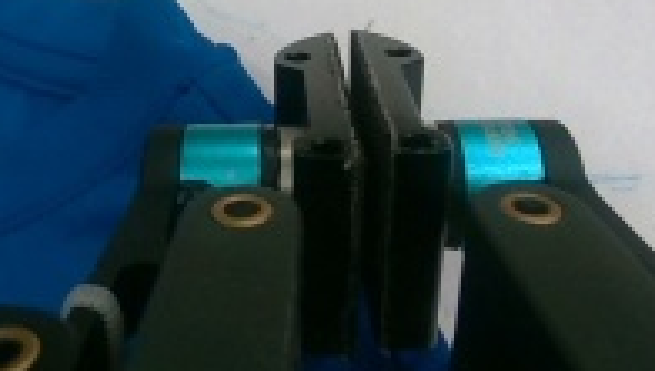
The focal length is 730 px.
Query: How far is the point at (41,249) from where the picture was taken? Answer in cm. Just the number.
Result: 12.9
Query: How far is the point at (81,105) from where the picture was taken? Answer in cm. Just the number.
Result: 14.6
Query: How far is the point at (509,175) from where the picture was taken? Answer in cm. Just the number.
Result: 8.8
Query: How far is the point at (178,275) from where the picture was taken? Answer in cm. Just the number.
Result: 6.3
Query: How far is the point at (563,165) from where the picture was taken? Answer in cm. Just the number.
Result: 8.9
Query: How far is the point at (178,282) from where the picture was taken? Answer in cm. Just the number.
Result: 6.3
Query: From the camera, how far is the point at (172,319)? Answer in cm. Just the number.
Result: 5.9
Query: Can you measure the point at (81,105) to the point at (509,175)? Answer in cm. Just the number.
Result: 9.3
